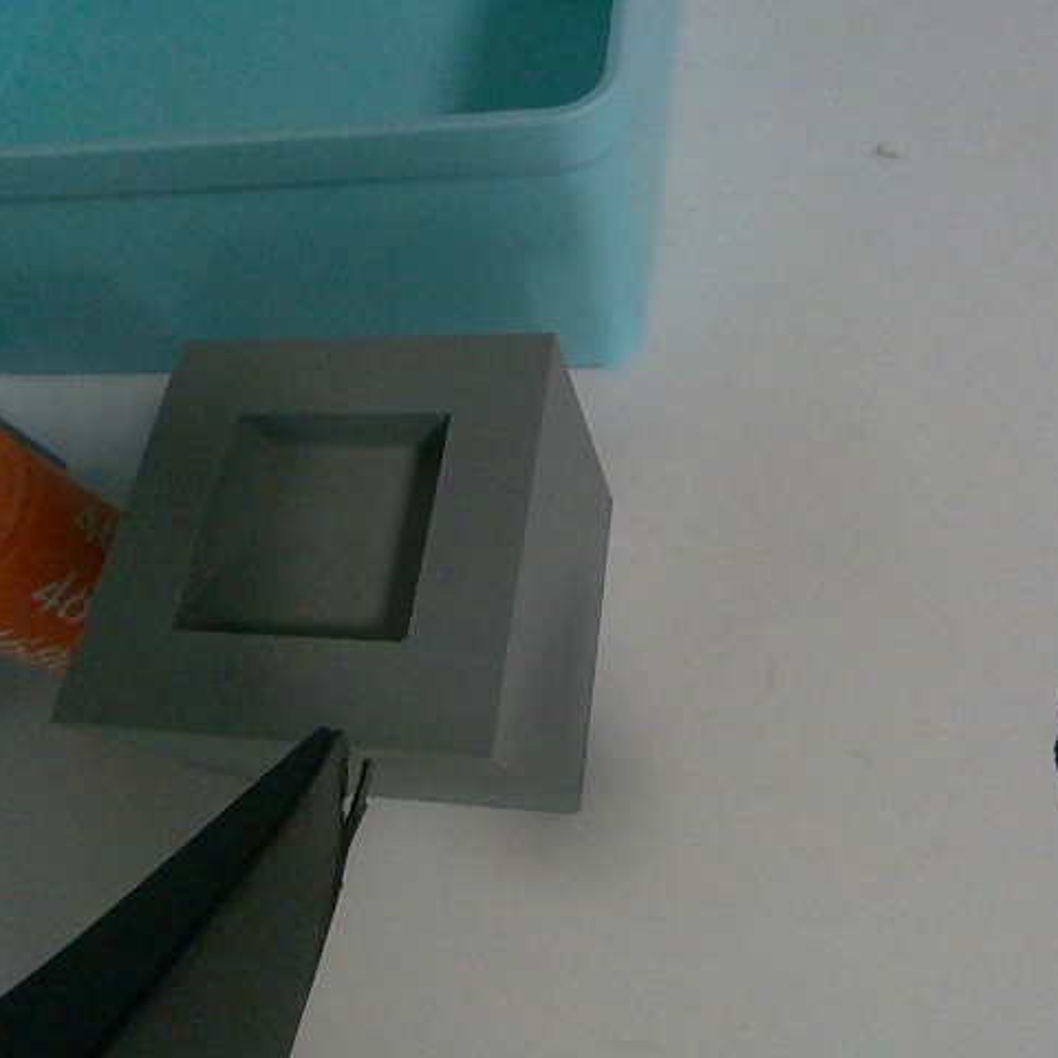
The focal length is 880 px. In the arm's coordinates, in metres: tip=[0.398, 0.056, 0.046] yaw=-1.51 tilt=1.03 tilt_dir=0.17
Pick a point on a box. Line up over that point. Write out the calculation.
Box: pixel (126, 181)
Spot straight below the gripper: (715, 882)
Gap right in the image ≈ -0.129 m
Gap up in the image ≈ 0.147 m
Image right, in the arm's axes = (cos(yaw), sin(yaw)) = (cos(-1.51), sin(-1.51)) = (0.061, -0.998)
Image up, in the arm's axes = (-sin(yaw), cos(yaw)) = (0.998, 0.061)
Move = gap right × image right + gap up × image up = -0.129 × (0.061, -0.998) + 0.147 × (0.998, 0.061) = (0.139, 0.138) m
Target = tip + move = (0.398, 0.056) + (0.139, 0.138) = (0.537, 0.194) m
Distance to move = √(0.139² + 0.138²) = 0.196 m
Lined up already (within 0.02 m)? 0.196 ≥ 0.02, so no
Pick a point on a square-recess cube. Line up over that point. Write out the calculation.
Square-recess cube: pixel (362, 538)
Spot straight below the gripper: (715, 882)
Gap right in the image ≈ -0.067 m
Gap up in the image ≈ 0.058 m
Image right, in the arm's axes = (cos(yaw), sin(yaw)) = (cos(-1.51), sin(-1.51)) = (0.061, -0.998)
Image up, in the arm's axes = (-sin(yaw), cos(yaw)) = (0.998, 0.061)
Move = gap right × image right + gap up × image up = -0.067 × (0.061, -0.998) + 0.058 × (0.998, 0.061) = (0.054, 0.070) m
Target = tip + move = (0.398, 0.056) + (0.054, 0.070) = (0.452, 0.126) m
Distance to move = √(0.054² + 0.070²) = 0.088 m
Lined up already (within 0.02 m)? 0.088 ≥ 0.02, so no
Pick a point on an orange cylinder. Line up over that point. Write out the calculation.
Orange cylinder: pixel (1, 541)
Spot straight below the gripper: (715, 882)
Gap right in the image ≈ -0.151 m
Gap up in the image ≈ 0.061 m
Image right, in the arm's axes = (cos(yaw), sin(yaw)) = (cos(-1.51), sin(-1.51)) = (0.061, -0.998)
Image up, in the arm's axes = (-sin(yaw), cos(yaw)) = (0.998, 0.061)
Move = gap right × image right + gap up × image up = -0.151 × (0.061, -0.998) + 0.061 × (0.998, 0.061) = (0.052, 0.154) m
Target = tip + move = (0.398, 0.056) + (0.052, 0.154) = (0.450, 0.210) m
Distance to move = √(0.052² + 0.154²) = 0.163 m
Lined up already (within 0.02 m)? 0.163 ≥ 0.02, so no
